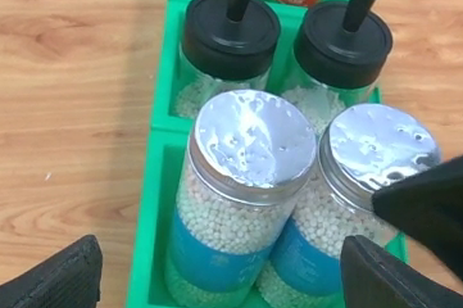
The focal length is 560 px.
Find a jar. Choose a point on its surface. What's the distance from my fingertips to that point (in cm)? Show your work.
Where the fingertips would meet: at (222, 243), depth ≈ 14.9 cm
Jar: at (250, 149), depth ≈ 24.0 cm
Forward = object depth - fingertip depth = 24.0 - 14.9 = 9.1 cm
Right of the fingertips ≈ 1.2 cm
Down from the fingertips ≈ -2.9 cm
Straight-line distance = sqrt(forward^2 + right^2 + down^2) = sqrt(9.1^2 + 1.2^2 + (-2.9)^2) = 9.6 cm
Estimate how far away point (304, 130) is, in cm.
25.2
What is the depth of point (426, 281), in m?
0.109
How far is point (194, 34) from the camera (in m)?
0.339
